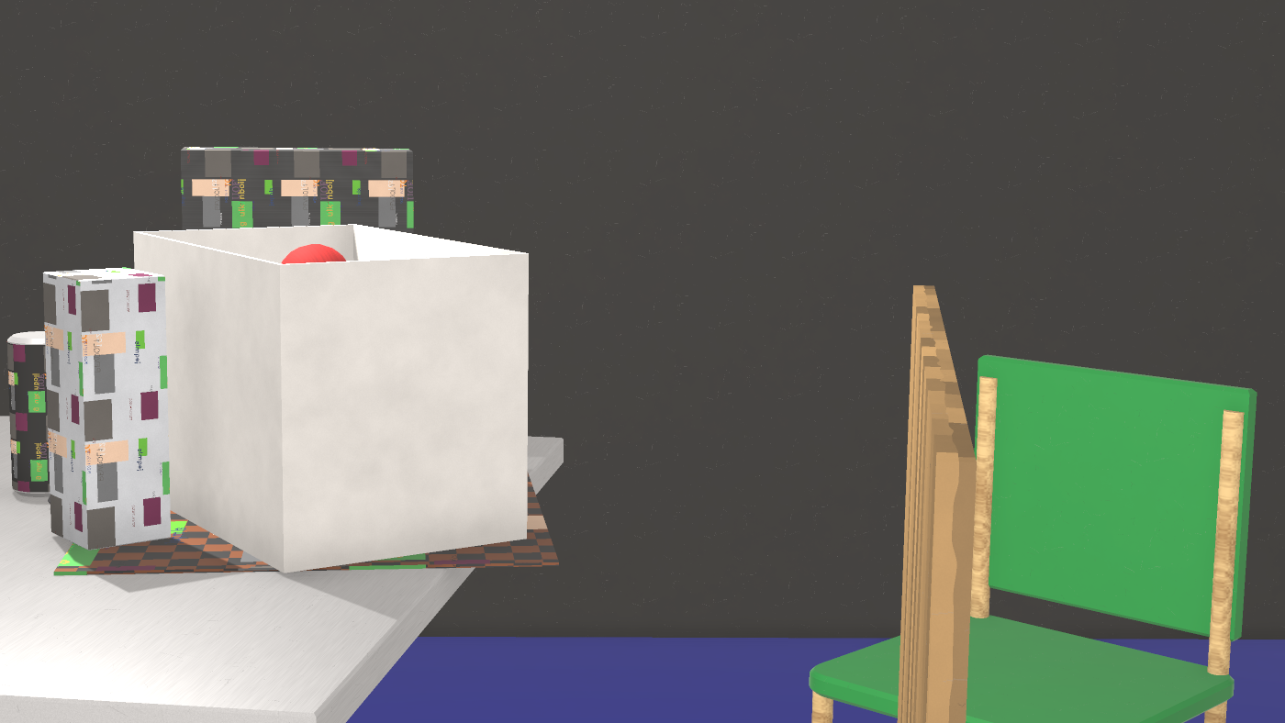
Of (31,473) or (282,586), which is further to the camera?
(31,473)

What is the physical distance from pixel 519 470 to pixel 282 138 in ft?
9.065

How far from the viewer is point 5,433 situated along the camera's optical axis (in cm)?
186.0

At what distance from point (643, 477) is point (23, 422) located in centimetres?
269.2

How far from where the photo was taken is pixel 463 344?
140.7 centimetres

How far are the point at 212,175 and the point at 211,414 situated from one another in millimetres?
339

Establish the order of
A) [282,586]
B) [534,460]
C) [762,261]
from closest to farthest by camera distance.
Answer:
[282,586]
[534,460]
[762,261]

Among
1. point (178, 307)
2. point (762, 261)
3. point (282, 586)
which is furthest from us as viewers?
point (762, 261)

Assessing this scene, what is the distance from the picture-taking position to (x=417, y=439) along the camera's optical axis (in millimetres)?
1395

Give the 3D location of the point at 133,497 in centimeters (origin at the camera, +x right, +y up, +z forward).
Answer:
(-38.1, -10.2, 142.2)

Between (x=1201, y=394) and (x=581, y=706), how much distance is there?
5.419 ft

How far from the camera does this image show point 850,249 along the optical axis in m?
4.150

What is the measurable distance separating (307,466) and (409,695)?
2574 mm

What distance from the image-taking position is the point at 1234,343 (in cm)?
421.4

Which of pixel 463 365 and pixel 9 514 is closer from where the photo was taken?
pixel 463 365

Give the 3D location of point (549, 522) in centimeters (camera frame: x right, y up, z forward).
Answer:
(-20.7, -35.8, 421.6)

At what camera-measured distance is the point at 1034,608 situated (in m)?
4.288

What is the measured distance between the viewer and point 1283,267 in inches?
165.06

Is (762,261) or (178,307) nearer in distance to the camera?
(178,307)

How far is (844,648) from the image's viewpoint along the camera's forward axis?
420.6cm

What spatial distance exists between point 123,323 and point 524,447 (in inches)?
12.24

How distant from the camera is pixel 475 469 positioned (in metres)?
1.427

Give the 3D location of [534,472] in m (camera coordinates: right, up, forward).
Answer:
(-0.098, -0.101, 1.728)
